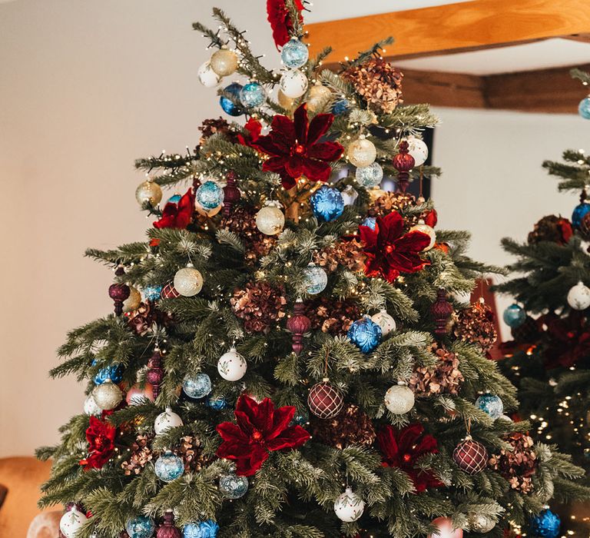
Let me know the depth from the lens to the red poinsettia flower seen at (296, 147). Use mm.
2410
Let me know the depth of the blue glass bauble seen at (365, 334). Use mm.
2380
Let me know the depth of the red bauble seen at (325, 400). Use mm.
2331
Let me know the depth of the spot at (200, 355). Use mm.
2426
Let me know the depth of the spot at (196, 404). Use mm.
2519
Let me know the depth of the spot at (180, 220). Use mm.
2552
